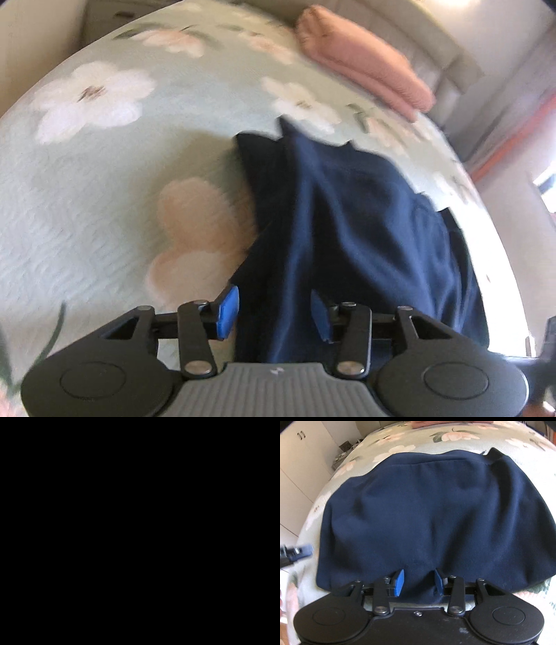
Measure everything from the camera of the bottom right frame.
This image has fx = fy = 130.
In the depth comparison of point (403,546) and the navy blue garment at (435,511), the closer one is point (403,546).
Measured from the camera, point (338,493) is 0.235 m away.
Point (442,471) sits 0.208 m from the camera.
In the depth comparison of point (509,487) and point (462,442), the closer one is point (509,487).
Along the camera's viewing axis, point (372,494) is 0.205 m out.
